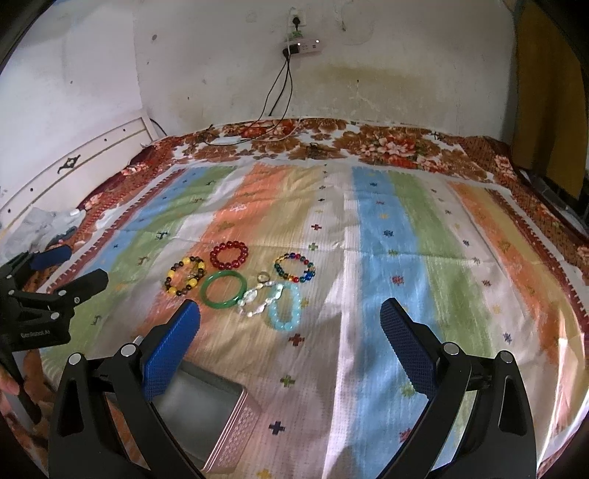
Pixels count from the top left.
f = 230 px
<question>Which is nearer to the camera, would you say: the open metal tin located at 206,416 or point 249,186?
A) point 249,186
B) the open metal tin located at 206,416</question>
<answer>B</answer>
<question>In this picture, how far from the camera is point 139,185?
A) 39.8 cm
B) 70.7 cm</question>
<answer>B</answer>
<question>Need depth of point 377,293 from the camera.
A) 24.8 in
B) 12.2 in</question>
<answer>B</answer>
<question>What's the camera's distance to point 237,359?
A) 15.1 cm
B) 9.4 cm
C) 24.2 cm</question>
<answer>C</answer>
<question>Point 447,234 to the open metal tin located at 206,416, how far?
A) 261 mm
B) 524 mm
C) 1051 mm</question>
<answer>B</answer>
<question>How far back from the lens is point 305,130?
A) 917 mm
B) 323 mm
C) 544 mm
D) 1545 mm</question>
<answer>A</answer>
